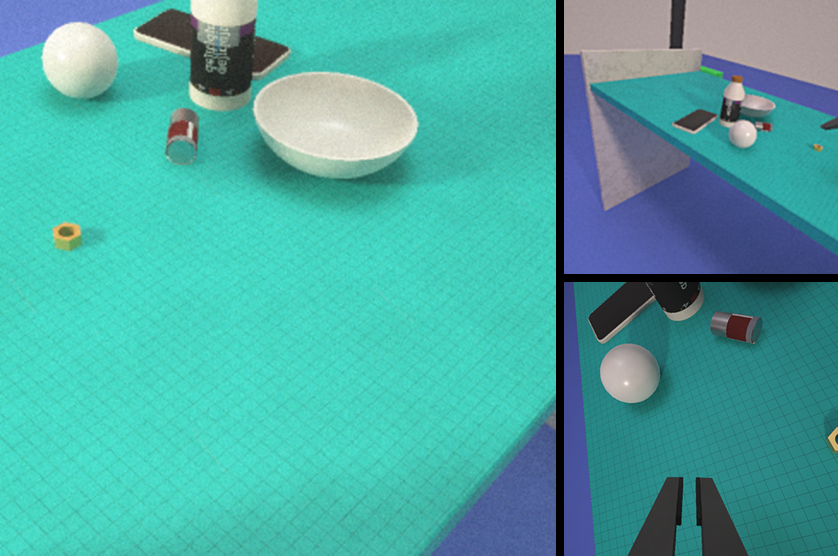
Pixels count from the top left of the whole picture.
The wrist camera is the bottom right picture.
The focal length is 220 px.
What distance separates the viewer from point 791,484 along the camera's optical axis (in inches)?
7.77

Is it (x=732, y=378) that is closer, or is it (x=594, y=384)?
(x=732, y=378)

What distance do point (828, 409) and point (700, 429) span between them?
0.391 feet

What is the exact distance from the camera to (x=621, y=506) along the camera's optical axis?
0.797 feet

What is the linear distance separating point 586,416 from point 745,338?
0.232 m

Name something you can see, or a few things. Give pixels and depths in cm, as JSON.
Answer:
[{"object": "phone", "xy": [620, 310], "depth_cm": 33.5}, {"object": "battery", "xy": [736, 326], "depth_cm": 23.6}, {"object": "ball", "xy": [629, 373], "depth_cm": 22.1}]

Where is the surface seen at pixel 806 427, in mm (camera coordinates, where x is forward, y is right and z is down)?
(207, 94, 7)

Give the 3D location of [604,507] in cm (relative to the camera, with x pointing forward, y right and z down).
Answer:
(24.9, -11.1, 10.2)

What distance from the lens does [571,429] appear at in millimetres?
1263

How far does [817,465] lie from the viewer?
0.195 meters

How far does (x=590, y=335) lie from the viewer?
355 mm

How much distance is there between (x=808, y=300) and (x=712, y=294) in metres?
0.115

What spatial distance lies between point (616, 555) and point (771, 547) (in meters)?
0.156

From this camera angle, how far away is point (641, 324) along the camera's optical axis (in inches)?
12.65

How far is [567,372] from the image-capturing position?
1.434 m

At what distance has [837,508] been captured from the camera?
182 mm
